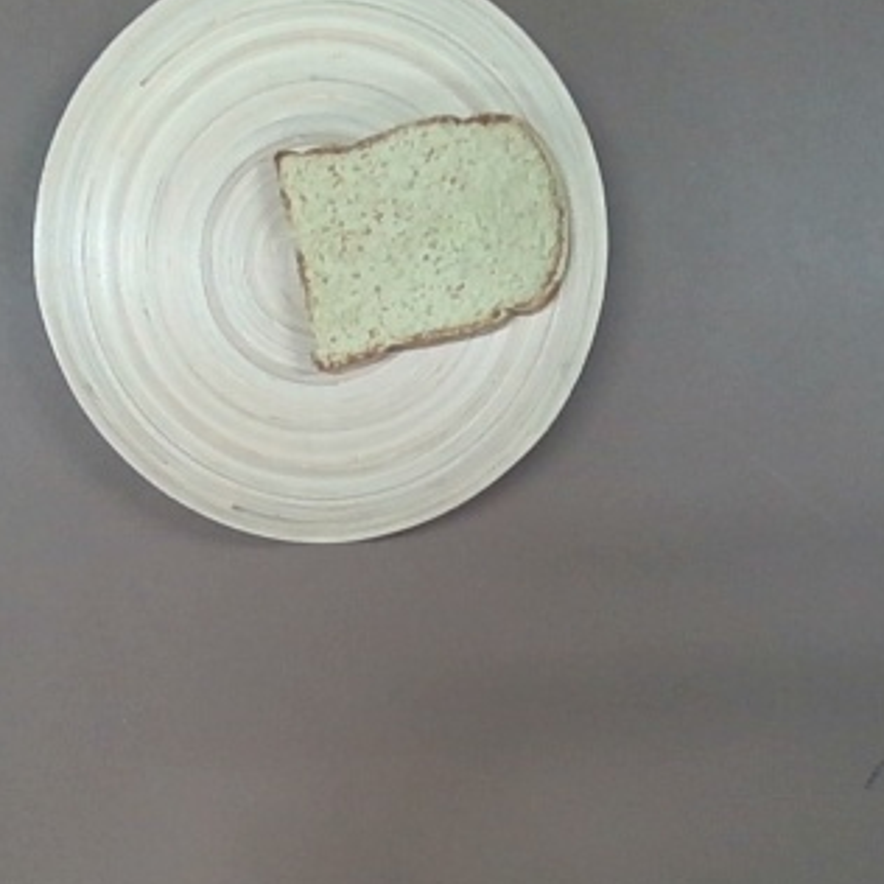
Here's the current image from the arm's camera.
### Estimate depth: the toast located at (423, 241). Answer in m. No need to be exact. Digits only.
0.58

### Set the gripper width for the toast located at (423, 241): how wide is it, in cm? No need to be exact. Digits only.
15

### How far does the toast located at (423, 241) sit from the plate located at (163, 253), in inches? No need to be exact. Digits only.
6

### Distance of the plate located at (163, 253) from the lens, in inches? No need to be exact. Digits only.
24

